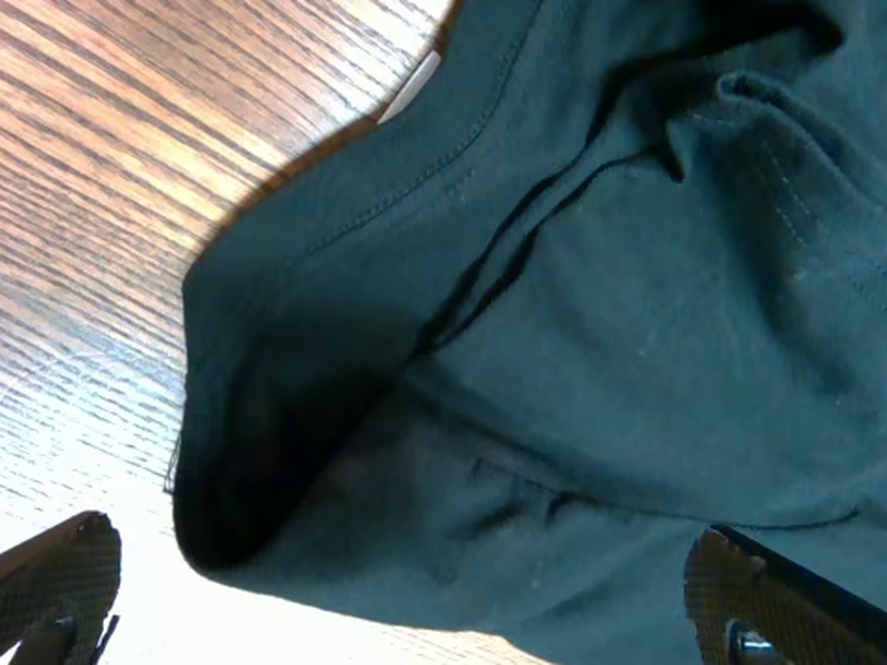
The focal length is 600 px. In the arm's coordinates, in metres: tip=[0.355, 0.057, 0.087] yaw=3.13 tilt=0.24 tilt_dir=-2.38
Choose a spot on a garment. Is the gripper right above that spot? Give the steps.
Garment: pixel (592, 326)
Where the gripper would land: (351, 357)
Error right in the picture ≈ 0.076 m
Error up in the picture ≈ 0.008 m
Picture right, in the arm's axes = (cos(yaw), sin(yaw)) = (cos(3.13), sin(3.13)) = (-1.000, 0.012)
Picture up, in the arm's axes = (-sin(yaw), cos(yaw)) = (-0.012, -1.000)
Move = error right × picture right + error up × picture up = 0.076 × (-1.000, 0.012) + 0.008 × (-0.012, -1.000) = (-0.076, -0.007) m
Goal = tip + move = (0.355, 0.057) + (-0.076, -0.007) = (0.279, 0.050) m
Distance to move = √((-0.076)² + (-0.007)²) = 0.076 m
Lined up (within 0.02 m)? 0.076 ≥ 0.02, so no
